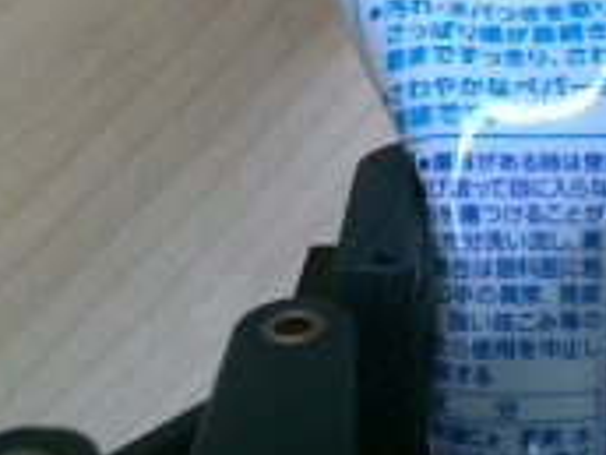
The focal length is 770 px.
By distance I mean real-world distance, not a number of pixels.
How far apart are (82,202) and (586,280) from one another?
0.132 meters

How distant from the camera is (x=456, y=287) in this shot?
0.289ft

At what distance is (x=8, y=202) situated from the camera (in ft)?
0.623

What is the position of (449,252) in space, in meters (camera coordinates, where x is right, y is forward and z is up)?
(0.017, 0.089, -0.003)

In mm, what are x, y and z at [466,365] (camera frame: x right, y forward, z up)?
(19, 88, -16)

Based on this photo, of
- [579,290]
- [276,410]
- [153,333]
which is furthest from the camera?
[153,333]

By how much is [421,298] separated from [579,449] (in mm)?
27

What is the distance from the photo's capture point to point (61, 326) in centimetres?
18.2

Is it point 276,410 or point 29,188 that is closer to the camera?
point 276,410

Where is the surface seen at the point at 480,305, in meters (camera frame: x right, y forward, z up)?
(0.021, 0.087, -0.009)

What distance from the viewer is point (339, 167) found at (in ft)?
0.599

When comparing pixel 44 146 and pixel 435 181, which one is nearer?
pixel 435 181

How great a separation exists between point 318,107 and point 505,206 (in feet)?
0.343

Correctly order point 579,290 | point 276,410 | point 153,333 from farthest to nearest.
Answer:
1. point 153,333
2. point 579,290
3. point 276,410

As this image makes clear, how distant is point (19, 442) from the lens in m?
0.068

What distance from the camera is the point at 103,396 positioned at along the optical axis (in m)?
0.178

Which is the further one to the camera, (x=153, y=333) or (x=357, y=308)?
(x=153, y=333)

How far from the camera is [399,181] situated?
0.094 meters

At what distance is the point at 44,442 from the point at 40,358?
0.120 metres

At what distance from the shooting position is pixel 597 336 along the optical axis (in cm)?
8.5

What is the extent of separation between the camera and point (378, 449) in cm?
8.2

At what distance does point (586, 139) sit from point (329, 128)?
0.339 feet
